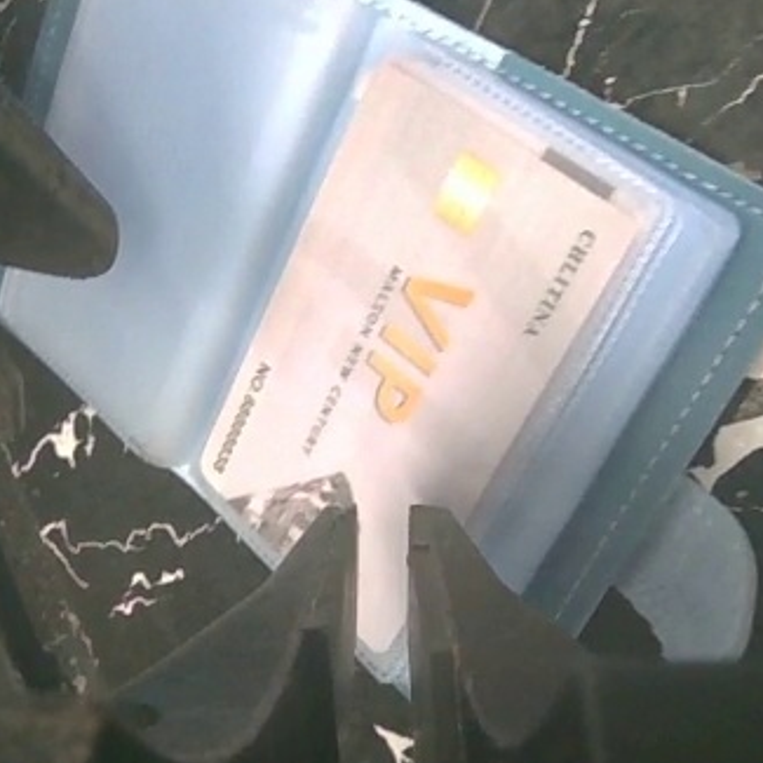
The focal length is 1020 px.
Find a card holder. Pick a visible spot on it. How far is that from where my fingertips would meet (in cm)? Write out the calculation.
Where the fingertips would meet: pixel (381, 526), depth ≈ 14.9 cm
Card holder: pixel (221, 45), depth ≈ 18.2 cm
Ahead = object depth - fingertip depth = 18.2 - 14.9 = 3.3 cm
Right of the fingertips ≈ -2.9 cm
Down from the fingertips ≈ -8.2 cm
Total distance = √(ahead² + right² + down²) = √(3.3² + (-2.9)² + (-8.2)²) = 9.3 cm
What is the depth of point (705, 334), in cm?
14.2
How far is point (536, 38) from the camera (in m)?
0.16
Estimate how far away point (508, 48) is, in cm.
16.3
